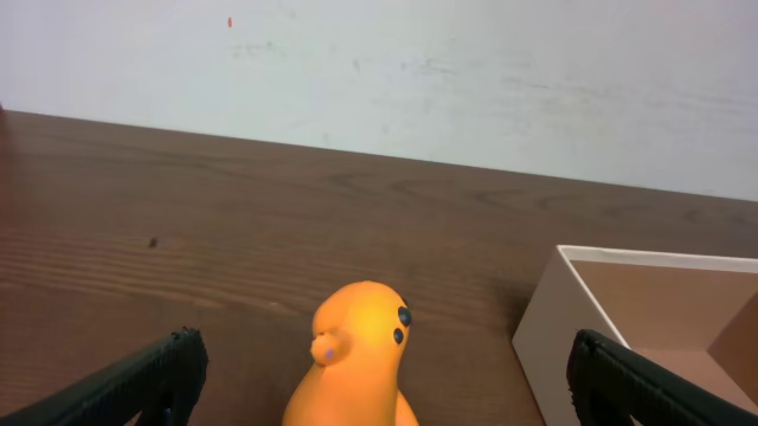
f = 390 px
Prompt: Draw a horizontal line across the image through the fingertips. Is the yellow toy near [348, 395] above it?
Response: No.

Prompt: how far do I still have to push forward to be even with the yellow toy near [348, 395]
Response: That'd be 61 millimetres.

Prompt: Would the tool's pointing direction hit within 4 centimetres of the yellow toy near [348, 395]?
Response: no

